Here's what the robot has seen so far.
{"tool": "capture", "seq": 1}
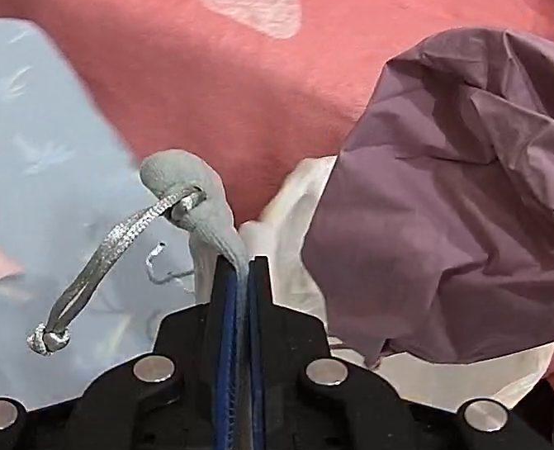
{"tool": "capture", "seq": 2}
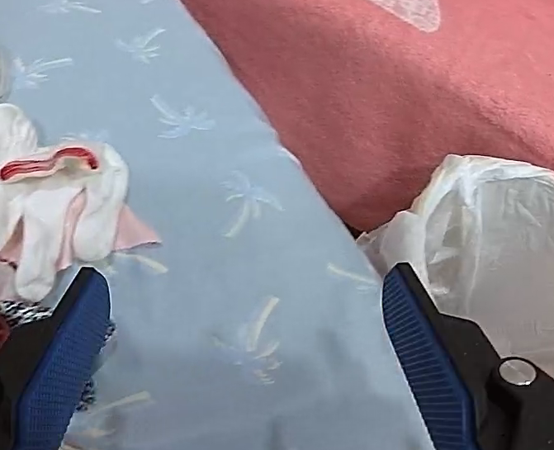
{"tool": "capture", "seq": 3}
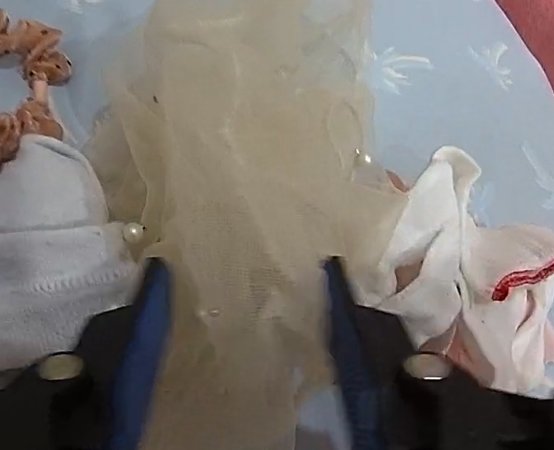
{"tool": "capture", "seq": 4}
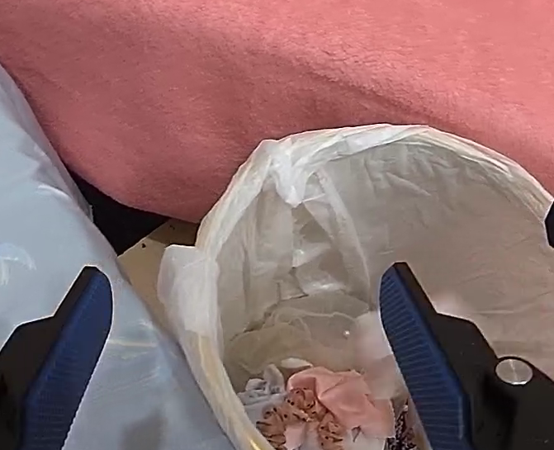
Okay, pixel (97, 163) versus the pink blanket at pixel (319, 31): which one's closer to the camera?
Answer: pink blanket at pixel (319, 31)
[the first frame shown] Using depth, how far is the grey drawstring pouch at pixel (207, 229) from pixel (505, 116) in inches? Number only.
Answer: 3.9
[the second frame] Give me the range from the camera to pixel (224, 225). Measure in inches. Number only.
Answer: 12.1
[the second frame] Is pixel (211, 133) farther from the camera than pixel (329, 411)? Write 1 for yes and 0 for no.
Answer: 1
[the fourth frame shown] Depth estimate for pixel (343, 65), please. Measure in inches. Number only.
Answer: 13.1
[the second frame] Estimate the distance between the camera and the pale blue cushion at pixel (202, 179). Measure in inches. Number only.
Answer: 12.8
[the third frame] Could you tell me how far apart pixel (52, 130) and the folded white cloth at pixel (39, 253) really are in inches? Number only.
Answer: 2.8
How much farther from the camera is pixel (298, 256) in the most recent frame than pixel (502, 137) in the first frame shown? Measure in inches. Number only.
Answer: 9.0
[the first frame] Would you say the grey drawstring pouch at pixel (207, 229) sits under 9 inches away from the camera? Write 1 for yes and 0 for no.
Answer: 1
